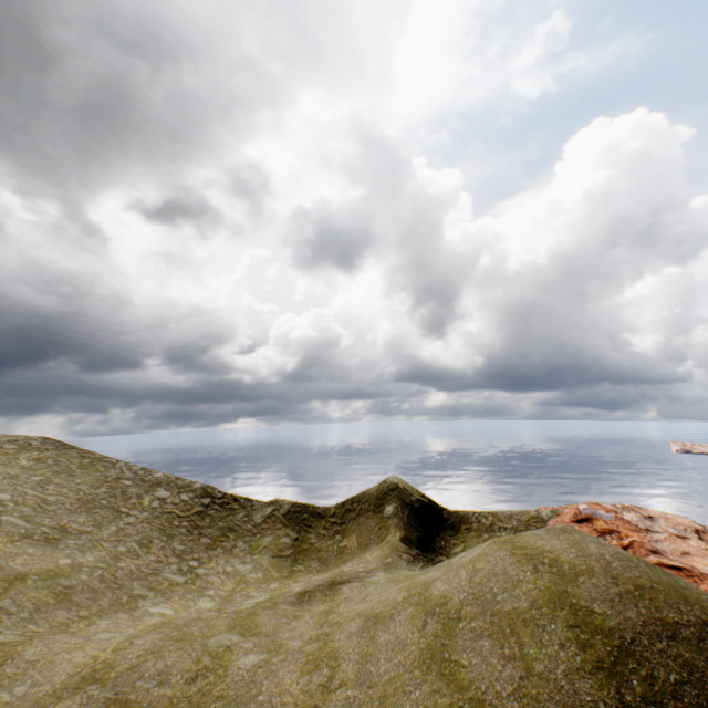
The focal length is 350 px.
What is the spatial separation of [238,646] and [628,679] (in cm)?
1007

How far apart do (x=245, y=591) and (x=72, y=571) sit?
8.53 m

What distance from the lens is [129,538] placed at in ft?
72.0

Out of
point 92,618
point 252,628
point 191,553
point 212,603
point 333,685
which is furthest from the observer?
point 191,553

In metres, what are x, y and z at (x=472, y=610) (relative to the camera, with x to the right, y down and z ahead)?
(3.01, 6.48, 8.95)

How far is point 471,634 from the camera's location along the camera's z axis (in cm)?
833

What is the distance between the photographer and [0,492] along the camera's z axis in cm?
2033

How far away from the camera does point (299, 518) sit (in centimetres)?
2895

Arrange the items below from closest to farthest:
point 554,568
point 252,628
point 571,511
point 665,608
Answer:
1. point 665,608
2. point 554,568
3. point 252,628
4. point 571,511

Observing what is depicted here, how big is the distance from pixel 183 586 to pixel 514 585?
18.3 meters

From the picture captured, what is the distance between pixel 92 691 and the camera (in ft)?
27.7

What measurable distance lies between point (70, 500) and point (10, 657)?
52.2 ft

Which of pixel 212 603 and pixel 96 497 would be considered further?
pixel 96 497

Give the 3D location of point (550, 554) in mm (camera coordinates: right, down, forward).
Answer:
(5447, 5570, 9820)

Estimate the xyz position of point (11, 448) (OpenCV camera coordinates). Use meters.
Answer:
(-26.66, 7.36, 27.56)

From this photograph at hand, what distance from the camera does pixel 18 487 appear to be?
2188 cm

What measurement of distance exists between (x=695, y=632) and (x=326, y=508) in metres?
26.0

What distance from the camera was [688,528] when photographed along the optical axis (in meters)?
36.4

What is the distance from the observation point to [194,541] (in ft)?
81.4

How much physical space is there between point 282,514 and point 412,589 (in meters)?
19.3

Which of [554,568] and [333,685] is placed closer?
[333,685]

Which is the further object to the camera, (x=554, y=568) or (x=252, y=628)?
(x=252, y=628)

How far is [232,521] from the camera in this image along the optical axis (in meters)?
27.6
